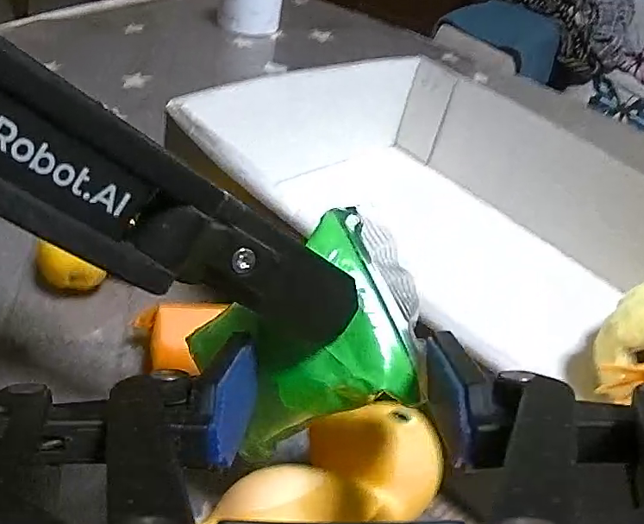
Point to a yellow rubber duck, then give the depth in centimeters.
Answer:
(341,467), 19.0 centimeters

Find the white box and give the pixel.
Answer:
(324, 113)

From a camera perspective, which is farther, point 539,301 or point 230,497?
point 539,301

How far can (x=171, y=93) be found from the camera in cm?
46.6

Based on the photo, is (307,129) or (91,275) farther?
(307,129)

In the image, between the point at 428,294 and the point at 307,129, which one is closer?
the point at 428,294

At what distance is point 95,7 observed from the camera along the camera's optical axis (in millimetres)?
606

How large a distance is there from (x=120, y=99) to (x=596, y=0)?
4.344 ft

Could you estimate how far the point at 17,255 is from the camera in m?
0.29

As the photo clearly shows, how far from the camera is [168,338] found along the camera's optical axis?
24.1cm

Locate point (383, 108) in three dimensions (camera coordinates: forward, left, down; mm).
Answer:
(403, -39, -98)

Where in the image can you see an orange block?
[178,337]

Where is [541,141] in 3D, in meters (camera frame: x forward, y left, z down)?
(0.353, -0.128, -0.069)

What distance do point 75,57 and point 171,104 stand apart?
0.883ft

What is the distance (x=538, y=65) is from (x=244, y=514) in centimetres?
138.2

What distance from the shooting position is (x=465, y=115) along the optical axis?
15.16 inches

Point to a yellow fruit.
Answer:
(70, 268)

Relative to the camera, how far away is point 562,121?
557mm

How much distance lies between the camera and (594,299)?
1.096 feet

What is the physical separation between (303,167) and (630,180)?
0.19 m

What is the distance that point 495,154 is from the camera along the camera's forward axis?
379 mm
